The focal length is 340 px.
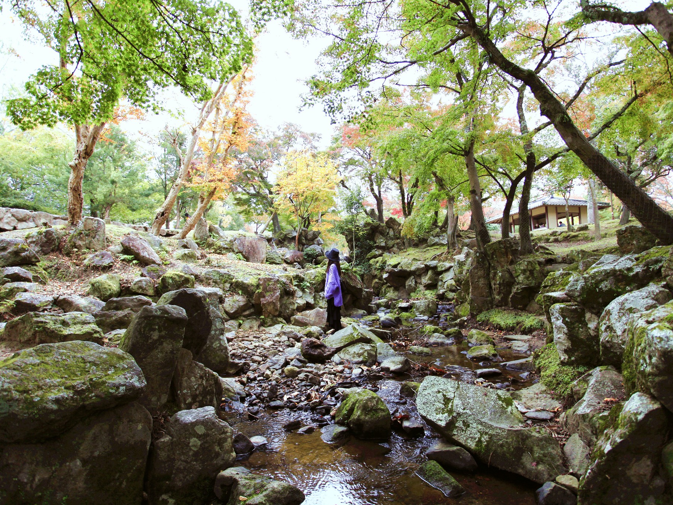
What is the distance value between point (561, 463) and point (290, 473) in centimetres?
262

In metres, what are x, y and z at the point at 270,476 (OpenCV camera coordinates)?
(-0.66, 2.25, 3.41)

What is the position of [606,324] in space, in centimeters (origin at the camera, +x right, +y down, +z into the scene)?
(334, 89, 418)

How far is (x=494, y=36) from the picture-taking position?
321 inches

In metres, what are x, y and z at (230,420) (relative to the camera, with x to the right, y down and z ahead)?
(-1.43, 2.26, 4.60)

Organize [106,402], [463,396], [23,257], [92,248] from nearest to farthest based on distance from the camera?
1. [106,402]
2. [463,396]
3. [23,257]
4. [92,248]

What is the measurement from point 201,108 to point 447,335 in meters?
14.6

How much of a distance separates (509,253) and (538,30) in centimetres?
687

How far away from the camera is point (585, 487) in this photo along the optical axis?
2.57 meters

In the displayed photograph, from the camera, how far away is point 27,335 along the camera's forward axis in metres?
4.39

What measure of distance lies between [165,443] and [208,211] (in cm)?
3159

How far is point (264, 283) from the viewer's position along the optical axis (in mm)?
9851

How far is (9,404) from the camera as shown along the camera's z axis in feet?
7.40

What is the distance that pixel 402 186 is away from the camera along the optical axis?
2308cm

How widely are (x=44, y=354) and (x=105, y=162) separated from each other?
23.2m

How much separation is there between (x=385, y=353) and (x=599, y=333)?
3828 millimetres

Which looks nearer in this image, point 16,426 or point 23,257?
point 16,426

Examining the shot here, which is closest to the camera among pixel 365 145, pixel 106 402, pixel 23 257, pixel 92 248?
pixel 106 402

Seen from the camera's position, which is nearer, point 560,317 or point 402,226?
point 560,317

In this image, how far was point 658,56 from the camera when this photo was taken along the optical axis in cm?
734

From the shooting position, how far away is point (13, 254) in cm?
797

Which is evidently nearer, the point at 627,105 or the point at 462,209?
the point at 627,105

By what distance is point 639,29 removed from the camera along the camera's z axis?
656 centimetres
